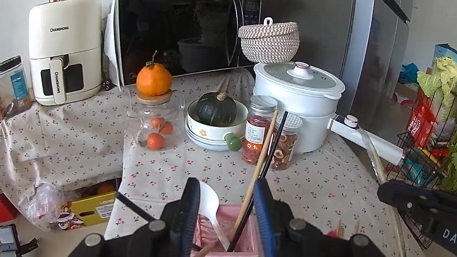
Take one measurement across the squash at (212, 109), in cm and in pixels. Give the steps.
Physical span ≈ 9.9 cm
Edges: (195, 109), (237, 109)
Apparent span = 237 - 195 = 42 px
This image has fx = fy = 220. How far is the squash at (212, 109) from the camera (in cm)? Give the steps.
Depth = focal length * physical span / apparent span = 220 * 9.9 / 42 = 51.9 cm
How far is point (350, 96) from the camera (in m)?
0.630
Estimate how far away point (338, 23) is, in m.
0.580
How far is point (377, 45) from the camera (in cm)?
58.3
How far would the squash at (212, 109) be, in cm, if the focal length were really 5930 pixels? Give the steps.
Depth = focal length * physical span / apparent span = 5930 * 9.9 / 42 = 1397.8 cm
